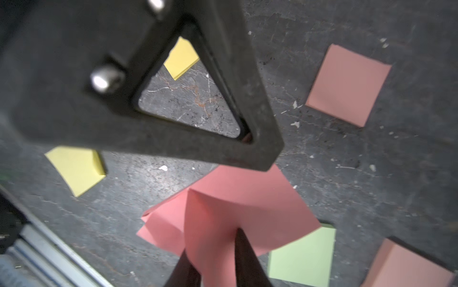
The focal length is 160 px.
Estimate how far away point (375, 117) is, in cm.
21.0
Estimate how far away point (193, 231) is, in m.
0.070
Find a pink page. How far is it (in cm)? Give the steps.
Pixel: (352, 76)
Endpoints: (318, 72), (376, 97)
Span in the image = √((376 - 318)² + (97 - 72)²) = 63 px
True span ≈ 7.8 cm
Depth = focal length × true span / span in the image = 160 × 7.8 / 63 = 19.8 cm
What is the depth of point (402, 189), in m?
0.211
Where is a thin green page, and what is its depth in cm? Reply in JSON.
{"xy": [299, 262], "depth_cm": 21.7}
